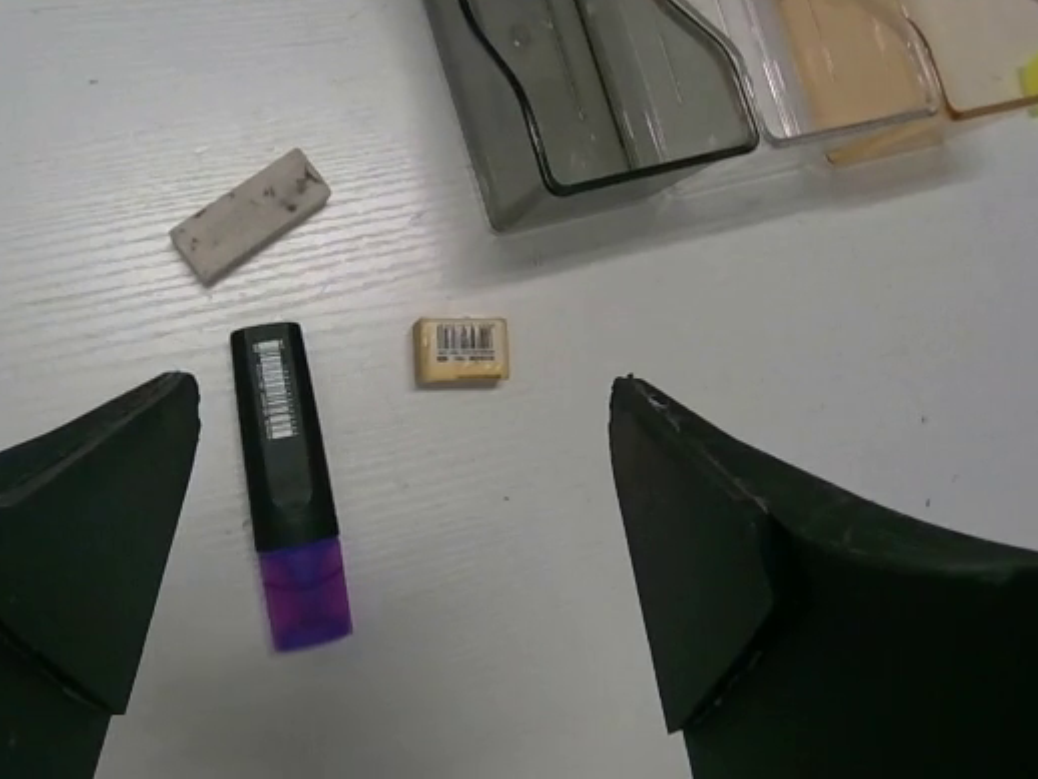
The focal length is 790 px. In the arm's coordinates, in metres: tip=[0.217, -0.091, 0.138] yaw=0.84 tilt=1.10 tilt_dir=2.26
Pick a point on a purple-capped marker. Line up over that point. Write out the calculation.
Purple-capped marker: at (285, 457)
Going straight down, the gripper lands at: (317, 421)
Offset right in the picture: about -0.010 m
Offset up in the picture: about -0.012 m
Picture right, in the arm's axes = (cos(yaw), sin(yaw)) = (cos(0.84), sin(0.84)) = (0.667, 0.745)
Picture up, in the arm's axes = (-sin(yaw), cos(yaw)) = (-0.745, 0.667)
Move = offset right * picture right + offset up * picture up = -0.010 * (0.667, 0.745) + (-0.012) * (-0.745, 0.667) = (0.002, -0.015) m
Goal = tip + move = (0.217, -0.091) + (0.002, -0.015) = (0.219, -0.106) m
Length of the move = sqrt(0.002^2 + (-0.015)^2) = 0.015 m
Lined up to begin with (within 0.02 m)? 0.015 < 0.02, so yes
